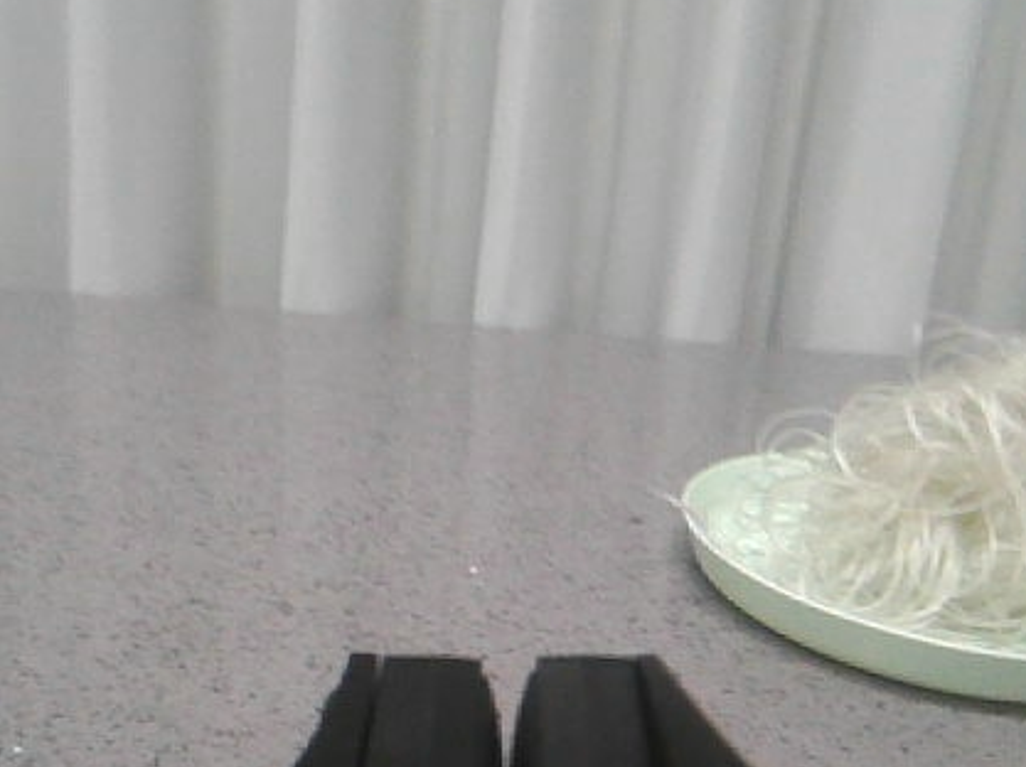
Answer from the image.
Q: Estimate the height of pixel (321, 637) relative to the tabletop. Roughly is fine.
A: About 0 centimetres
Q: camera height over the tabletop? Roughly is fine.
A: About 17 centimetres
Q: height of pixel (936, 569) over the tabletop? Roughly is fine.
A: About 3 centimetres
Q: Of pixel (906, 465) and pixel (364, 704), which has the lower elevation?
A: Pixel (906, 465)
